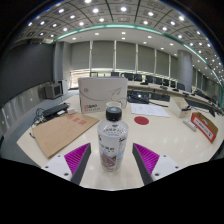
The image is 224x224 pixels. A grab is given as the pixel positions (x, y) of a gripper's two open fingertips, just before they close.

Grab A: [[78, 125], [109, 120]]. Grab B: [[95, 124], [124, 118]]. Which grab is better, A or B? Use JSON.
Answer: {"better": "B", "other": "finger_hits_object"}

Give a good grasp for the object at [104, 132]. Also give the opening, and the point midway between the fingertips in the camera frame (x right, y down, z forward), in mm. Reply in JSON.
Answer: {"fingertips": [[95, 127], [129, 121]], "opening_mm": 73, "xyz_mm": [3, 25, 171]}

